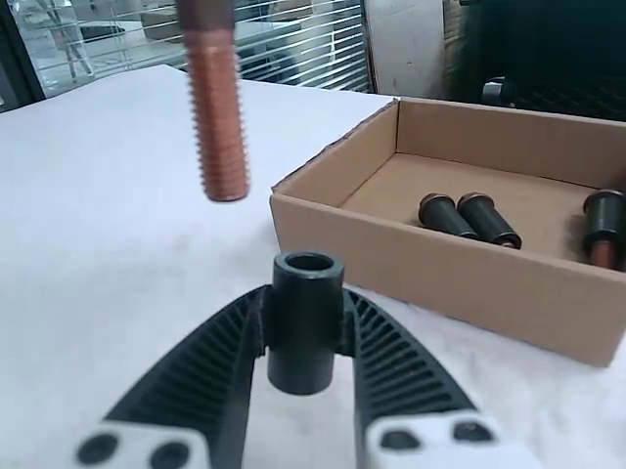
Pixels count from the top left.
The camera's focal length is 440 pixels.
Which is the more faraway one, the dark sleeve at (305,317) or pixel (136,198)? Answer in a sentence.
Answer: It's pixel (136,198).
Pixel (102,133) and pixel (603,411): which of them is farther from the lens? Answer in a sentence.
Answer: That would be pixel (102,133).
Give me the depth of pixel (340,127). No need to be exact. Answer in a sentence.
Answer: It's roughly 39 cm from the lens.
Depth to pixel (504,387), please. No need to be exact. Answer in a sentence.
Answer: I'd estimate 16 cm.
Is pixel (172,415) nearer than 6 cm to the camera or not? (Y/N)
Answer: N
How far does pixel (136,198) sit from the dark sleeve at (305,317)? No need to be exact. Tell me briefly.
Answer: Straight line: 24 cm.
Pixel (102,133) is how far from pixel (603,411)? No need to be exact. Tell me briefly.
Answer: Looks like 44 cm.
how far is pixel (530,170) from pixel (504,387) in real life
No need to be exact. Answer in a sentence.
Answer: It comes to 17 cm.
